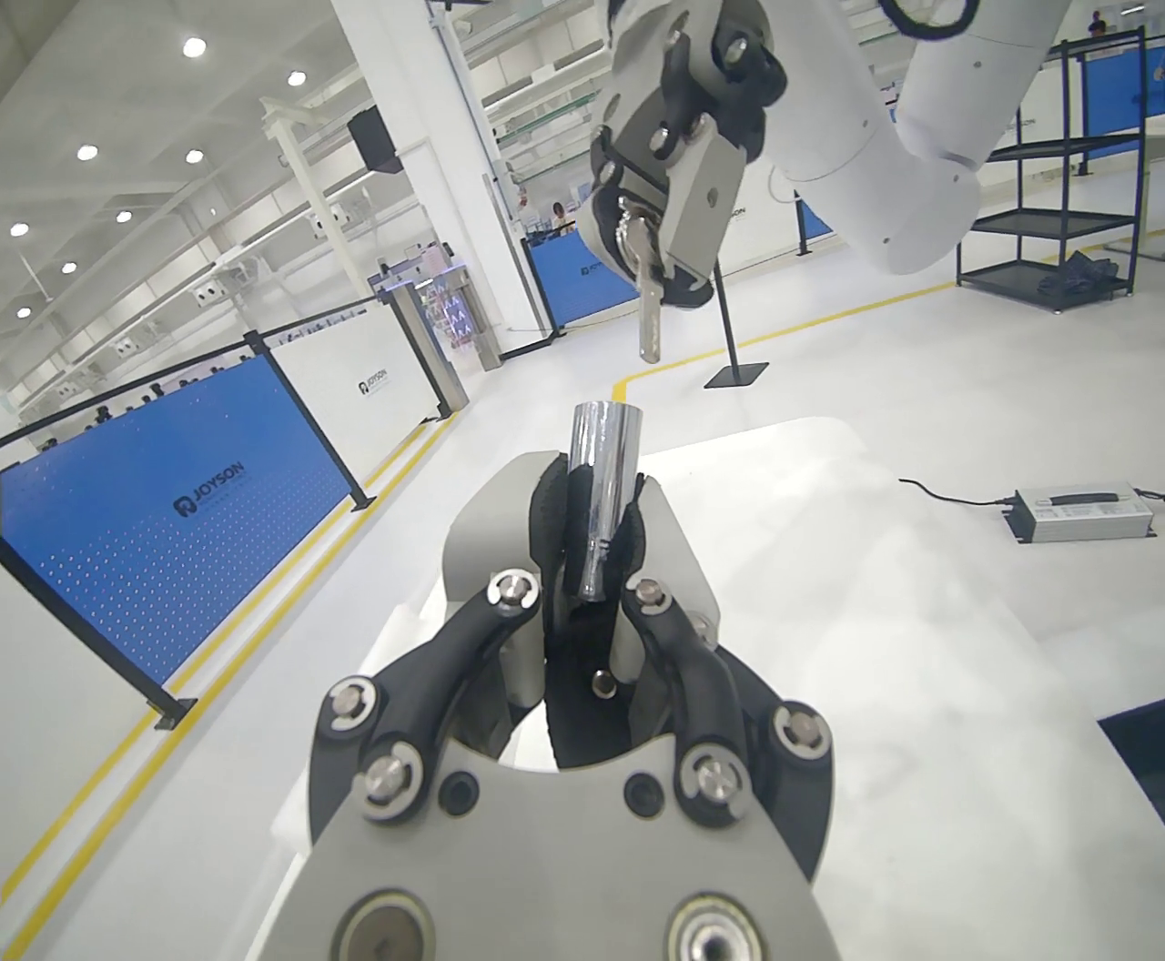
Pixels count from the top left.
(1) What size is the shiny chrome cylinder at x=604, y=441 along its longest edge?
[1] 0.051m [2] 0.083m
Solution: 1
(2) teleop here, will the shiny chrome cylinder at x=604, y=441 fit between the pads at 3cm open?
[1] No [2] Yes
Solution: 2
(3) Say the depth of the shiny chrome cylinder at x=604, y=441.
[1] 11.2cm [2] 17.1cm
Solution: 1
